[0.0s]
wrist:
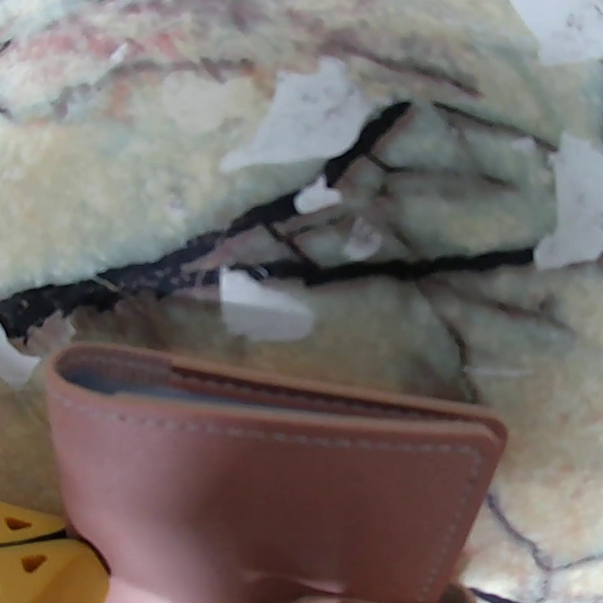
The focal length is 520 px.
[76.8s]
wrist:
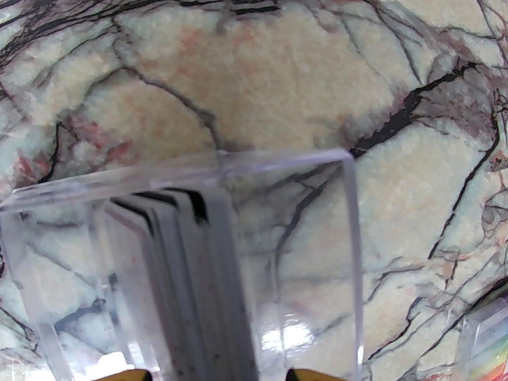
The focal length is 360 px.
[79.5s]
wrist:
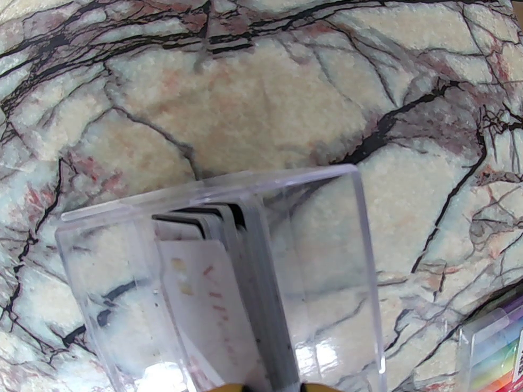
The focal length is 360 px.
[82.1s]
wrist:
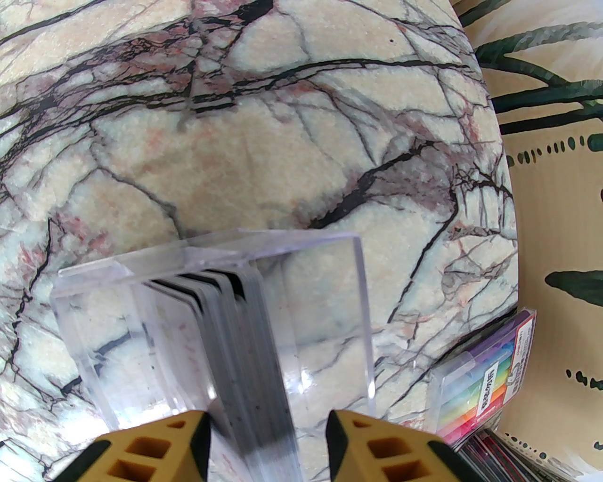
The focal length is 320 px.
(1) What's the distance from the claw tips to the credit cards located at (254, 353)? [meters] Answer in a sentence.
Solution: The distance from the fingertips to the credit cards located at (254, 353) is 0.021 metres.
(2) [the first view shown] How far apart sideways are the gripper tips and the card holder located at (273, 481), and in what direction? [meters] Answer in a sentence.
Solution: The left/right displacement of the card holder located at (273, 481) relative to the tool tip is 0.007 metres left.
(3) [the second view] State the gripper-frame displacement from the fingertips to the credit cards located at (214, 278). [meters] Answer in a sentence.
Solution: Along the gripper's own axes, the credit cards located at (214, 278) are offset from the fingertips by 0.005 metres left, 0.026 metres up and 0.006 metres forward.
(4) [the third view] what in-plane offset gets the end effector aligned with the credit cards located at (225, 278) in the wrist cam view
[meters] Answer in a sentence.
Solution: To line the gripper up with the credit cards located at (225, 278), it should move 0.015 metres left and 0.027 metres up.
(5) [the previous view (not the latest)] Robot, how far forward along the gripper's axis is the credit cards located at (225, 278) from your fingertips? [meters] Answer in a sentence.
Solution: Counting only the direction the gripper points, the credit cards located at (225, 278) are ahead of the jaw tips by 0.008 metres.
